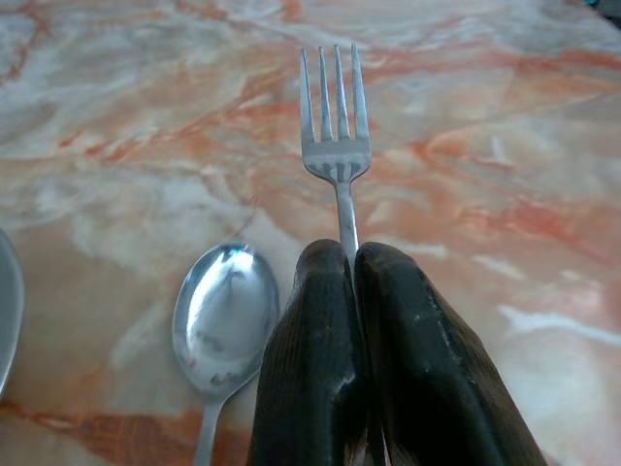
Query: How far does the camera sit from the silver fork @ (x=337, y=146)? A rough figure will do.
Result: The silver fork @ (x=337, y=146) sits about 14 centimeters away.
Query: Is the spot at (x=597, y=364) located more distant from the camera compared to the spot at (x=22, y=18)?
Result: No.
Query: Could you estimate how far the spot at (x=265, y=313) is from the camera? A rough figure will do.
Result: Looks like 16 centimeters.
